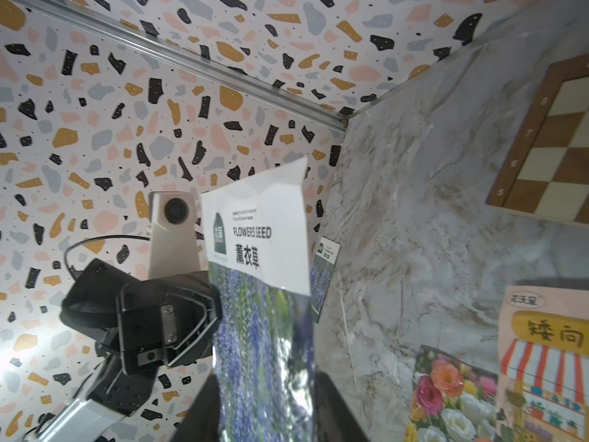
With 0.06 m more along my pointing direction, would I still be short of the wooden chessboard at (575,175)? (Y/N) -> Y.
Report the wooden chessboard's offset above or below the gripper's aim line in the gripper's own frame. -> 0.037 m up.
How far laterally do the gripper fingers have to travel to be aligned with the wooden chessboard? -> 0.225 m to the right.
